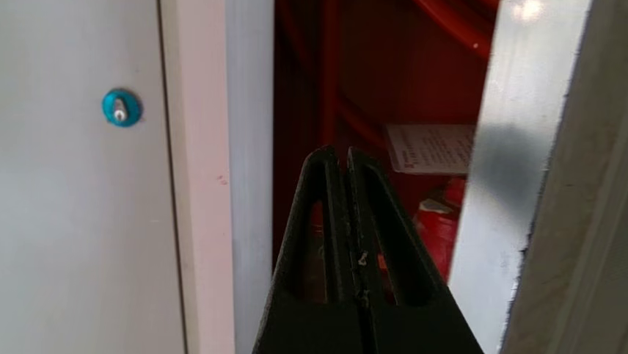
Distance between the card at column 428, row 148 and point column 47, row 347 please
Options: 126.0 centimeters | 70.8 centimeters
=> 70.8 centimeters
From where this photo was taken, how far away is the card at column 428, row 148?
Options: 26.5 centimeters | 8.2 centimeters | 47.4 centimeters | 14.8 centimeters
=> 47.4 centimeters
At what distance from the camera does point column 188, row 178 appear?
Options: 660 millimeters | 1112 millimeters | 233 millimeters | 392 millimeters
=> 660 millimeters
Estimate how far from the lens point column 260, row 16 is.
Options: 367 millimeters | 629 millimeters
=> 367 millimeters
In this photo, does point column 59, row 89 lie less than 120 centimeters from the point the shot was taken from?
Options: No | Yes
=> Yes
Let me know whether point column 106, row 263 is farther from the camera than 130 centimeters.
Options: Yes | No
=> No
